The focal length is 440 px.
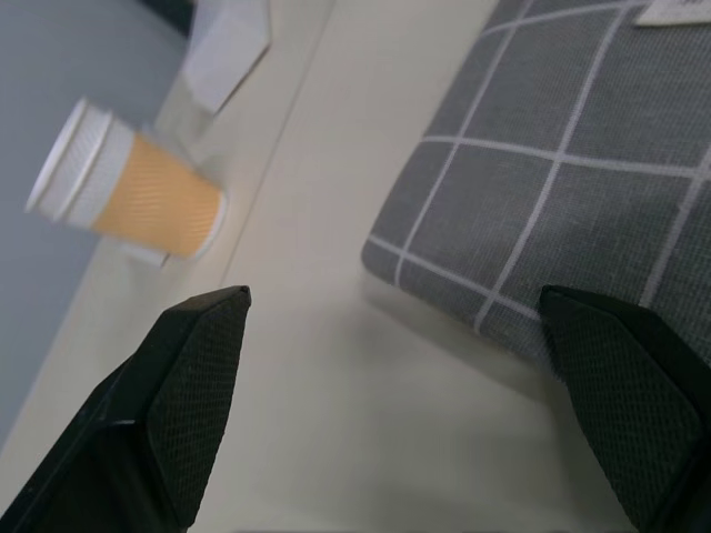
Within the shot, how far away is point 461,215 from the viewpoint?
0.13m

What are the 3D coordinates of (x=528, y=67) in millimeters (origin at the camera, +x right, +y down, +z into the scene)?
(51, -59, 130)

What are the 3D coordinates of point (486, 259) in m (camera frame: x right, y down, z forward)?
(0.035, -0.002, 0.118)

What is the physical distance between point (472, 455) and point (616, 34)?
11.3 centimetres

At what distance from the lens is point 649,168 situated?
0.10 m

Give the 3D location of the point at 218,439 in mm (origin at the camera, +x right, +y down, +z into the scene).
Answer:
(-25, 31, 80)

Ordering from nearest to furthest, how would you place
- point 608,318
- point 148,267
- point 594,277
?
point 608,318, point 594,277, point 148,267

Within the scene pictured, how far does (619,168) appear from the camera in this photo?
100 millimetres

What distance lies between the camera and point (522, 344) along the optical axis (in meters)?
0.10

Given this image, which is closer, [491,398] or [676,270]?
[676,270]

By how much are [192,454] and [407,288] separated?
0.280ft

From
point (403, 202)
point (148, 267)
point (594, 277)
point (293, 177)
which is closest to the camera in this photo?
point (594, 277)

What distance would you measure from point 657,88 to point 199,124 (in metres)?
0.40

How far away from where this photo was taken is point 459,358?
121 mm

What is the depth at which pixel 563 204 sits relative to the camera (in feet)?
0.35

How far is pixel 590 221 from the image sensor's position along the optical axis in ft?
0.33

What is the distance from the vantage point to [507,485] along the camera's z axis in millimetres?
101

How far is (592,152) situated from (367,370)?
9.2 cm

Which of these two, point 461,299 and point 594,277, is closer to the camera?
point 594,277

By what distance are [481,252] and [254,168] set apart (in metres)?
0.21

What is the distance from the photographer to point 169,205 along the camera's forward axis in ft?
0.91

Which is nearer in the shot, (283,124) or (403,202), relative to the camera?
(403,202)
